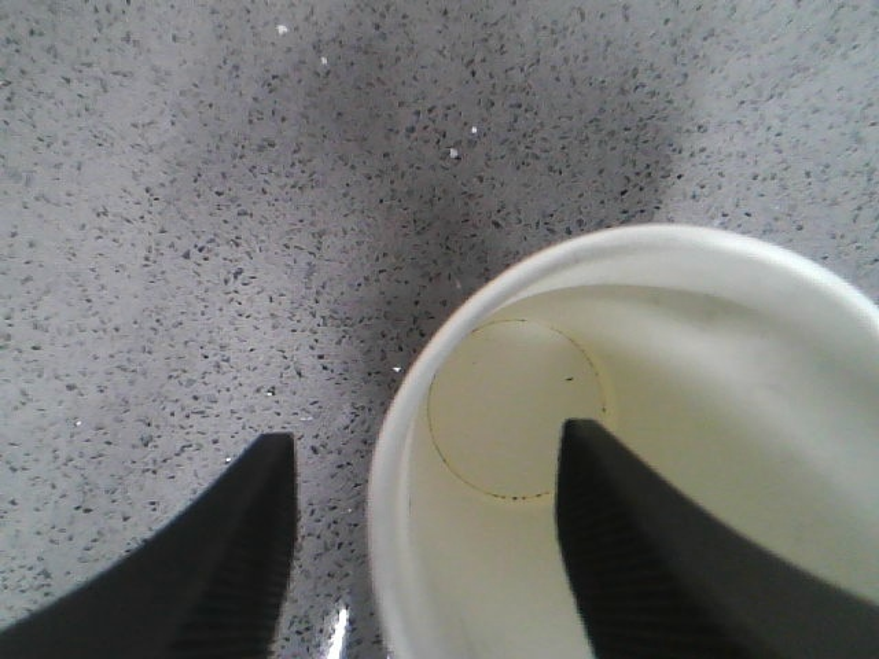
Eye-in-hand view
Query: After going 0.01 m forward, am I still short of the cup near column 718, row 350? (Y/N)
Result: Y
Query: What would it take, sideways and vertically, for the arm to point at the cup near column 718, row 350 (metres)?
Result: right by 0.062 m, up by 0.010 m
